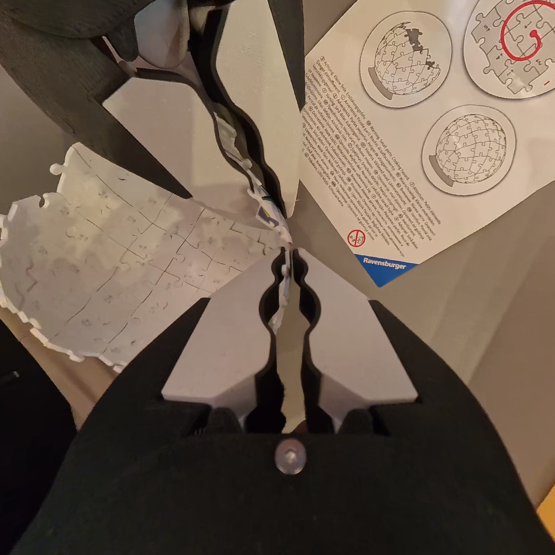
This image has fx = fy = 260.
### Need depth of the point at (275, 270) from the camera.
It's 0.115 m away.

### Need depth of the point at (541, 57) from the camera.
It's 0.132 m away.

### Need depth of the point at (429, 363) from the camera.
It's 0.071 m away.

### Need depth of the point at (216, 387) from the camera.
It's 0.067 m away.

### Need depth of the point at (327, 57) from the camera.
It's 0.160 m away.

### Need depth of the point at (422, 520) from the camera.
It's 0.041 m away.

### Determine the distance from the point at (406, 132) to the point at (327, 57).
Somewhere around 0.068 m.

